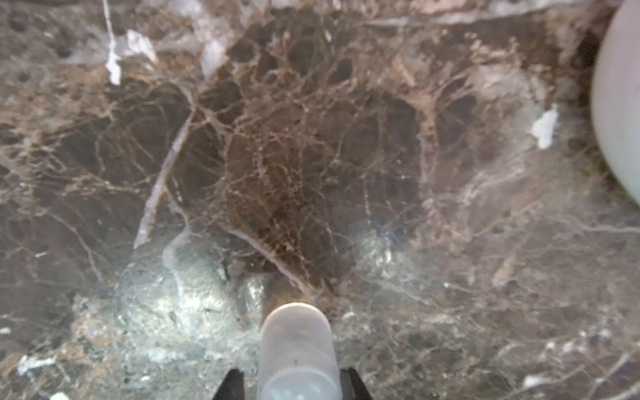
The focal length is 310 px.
[request] Can you tell how far the surface at (59, 96) is from the camera? Tell me briefly.
[reply] The depth at the surface at (59, 96) is 77 millimeters.
[request] Where along the depth axis is the surface at (433, 235), counting from the camera? Answer in a sentence.
[reply] From the viewpoint of this photo, the surface at (433, 235) is 110 millimeters away.
[request] Find the distance between the surface at (408, 195) and the camera. Answer in a sentence.
[reply] Looking through the camera, the surface at (408, 195) is about 103 millimeters away.
[request] What's the range from the camera to the surface at (493, 221)? Answer in a sentence.
[reply] As far as I can tell, the surface at (493, 221) is 112 millimeters from the camera.
[request] From where this photo was taken, how far away is the surface at (212, 57)? Tell me briefly.
[reply] The depth of the surface at (212, 57) is 80 millimeters.
[request] Tell which is farther away: the surface at (360, 46) or the surface at (264, 307). Answer in a sentence.
[reply] From the camera's viewpoint, the farther of the surface at (360, 46) and the surface at (264, 307) is the surface at (264, 307).
[request] The surface at (493, 221) to the surface at (433, 235), how far? Answer in a sentence.
[reply] Measured in 3D, the distance from the surface at (493, 221) to the surface at (433, 235) is 21 millimeters.
[request] What is the true 3D distance from the surface at (360, 46) to the surface at (212, 57)? Answer in a sentence.
[reply] Going straight from the surface at (360, 46) to the surface at (212, 57) covers 41 millimeters.
